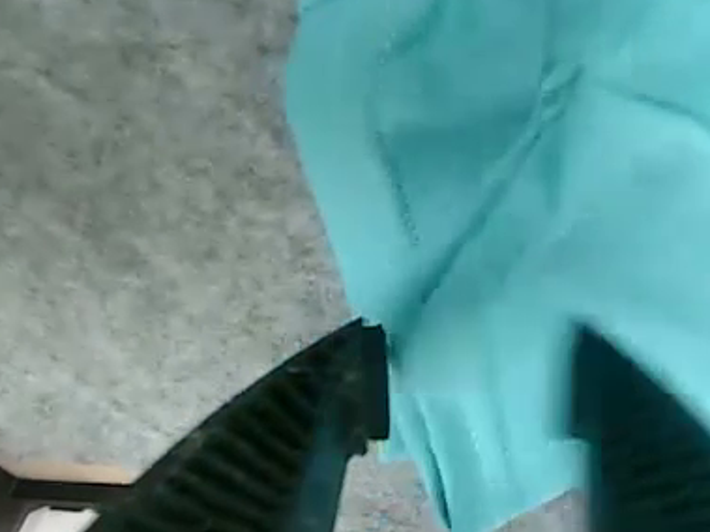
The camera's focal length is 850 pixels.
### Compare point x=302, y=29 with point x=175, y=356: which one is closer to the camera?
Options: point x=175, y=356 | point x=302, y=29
point x=302, y=29

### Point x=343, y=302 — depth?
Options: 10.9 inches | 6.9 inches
6.9 inches

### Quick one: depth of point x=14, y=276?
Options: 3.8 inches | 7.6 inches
7.6 inches

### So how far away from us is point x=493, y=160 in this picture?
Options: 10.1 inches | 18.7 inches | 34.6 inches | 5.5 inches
5.5 inches

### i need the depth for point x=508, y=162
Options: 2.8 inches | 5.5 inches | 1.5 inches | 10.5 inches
5.5 inches

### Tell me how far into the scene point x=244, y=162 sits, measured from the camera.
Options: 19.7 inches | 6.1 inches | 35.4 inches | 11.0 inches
6.1 inches

